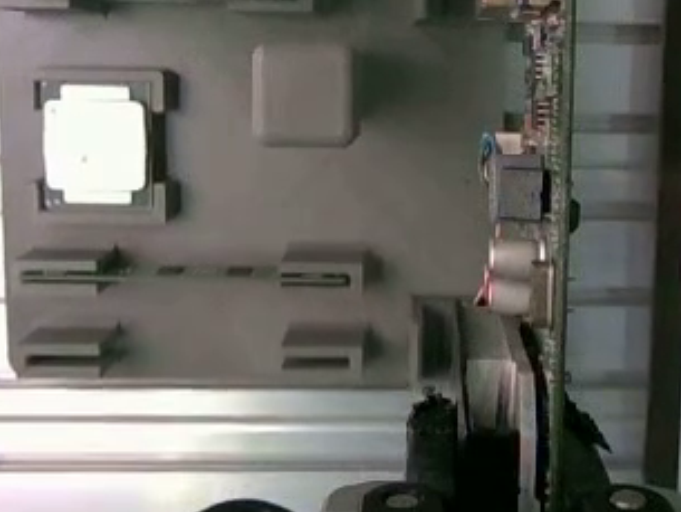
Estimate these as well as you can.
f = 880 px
Pixel (300, 443) appears at a camera distance of 42.0 centimetres.
From the lens, pixel (112, 499) is about 43.5 centimetres away.
From the viewpoint of this photo, pixel (179, 307) is 40.3 centimetres away.
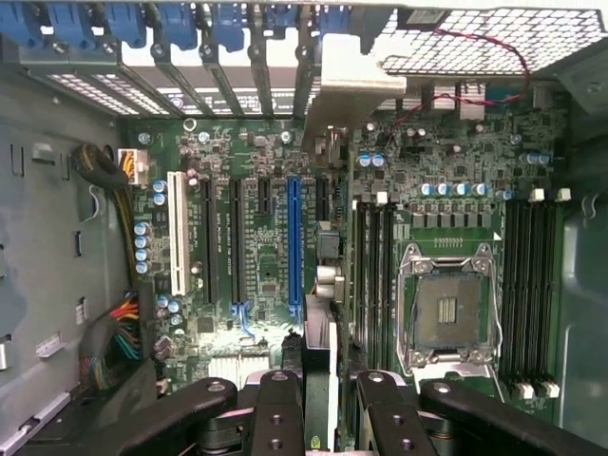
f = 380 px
Pixel (547, 261) appears at a camera distance of 28.1 centimetres.
From the lens, pixel (382, 206) is about 27.0 centimetres away.
From the viewpoint of this photo, pixel (139, 151) is 24.9 centimetres away.
